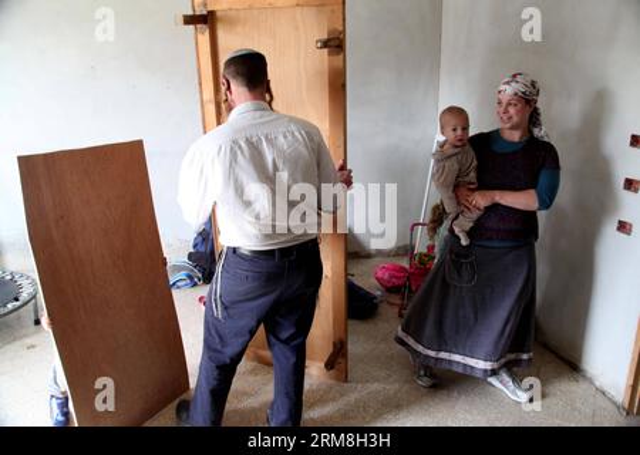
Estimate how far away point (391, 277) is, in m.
3.23
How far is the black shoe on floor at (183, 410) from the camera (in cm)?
206.5
